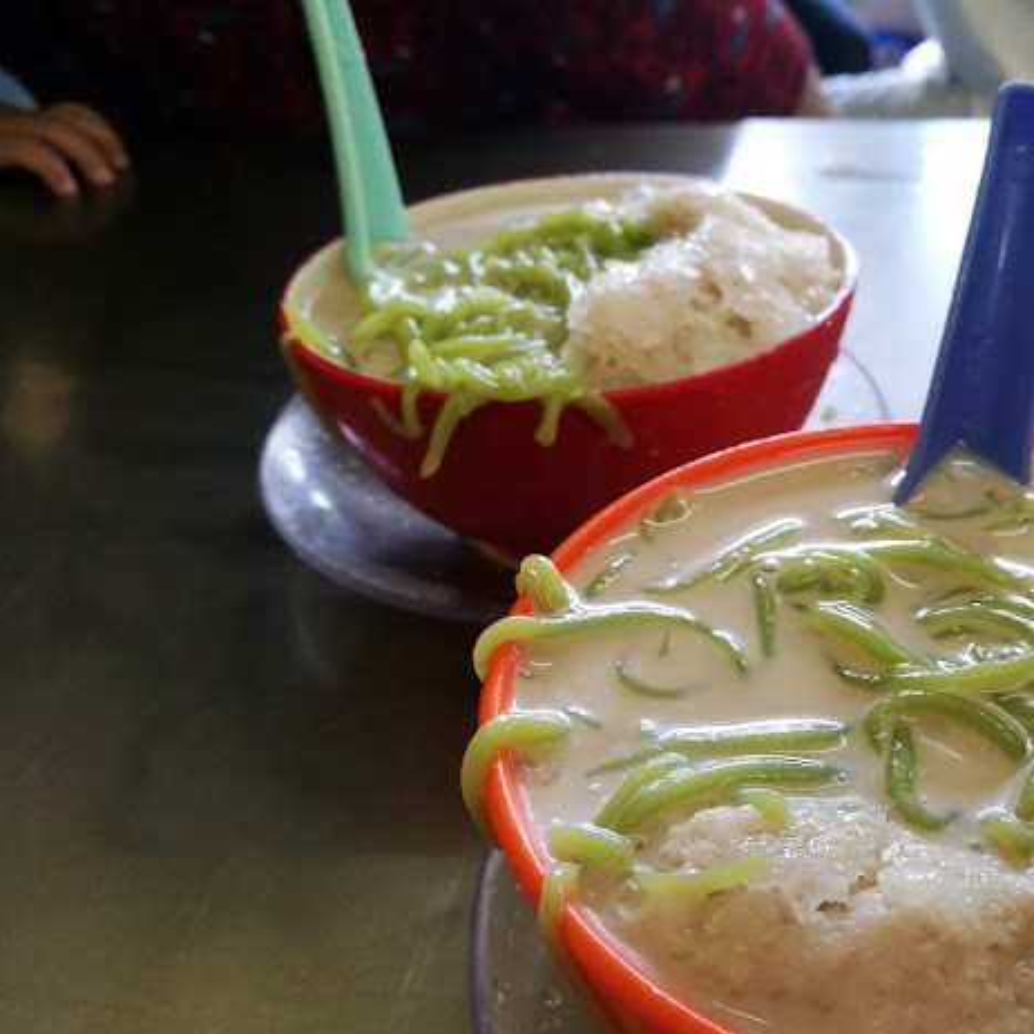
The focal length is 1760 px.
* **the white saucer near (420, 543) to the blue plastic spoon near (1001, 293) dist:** 0.160 meters
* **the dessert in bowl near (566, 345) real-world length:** 0.120 meters
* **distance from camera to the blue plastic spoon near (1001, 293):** 0.319 meters
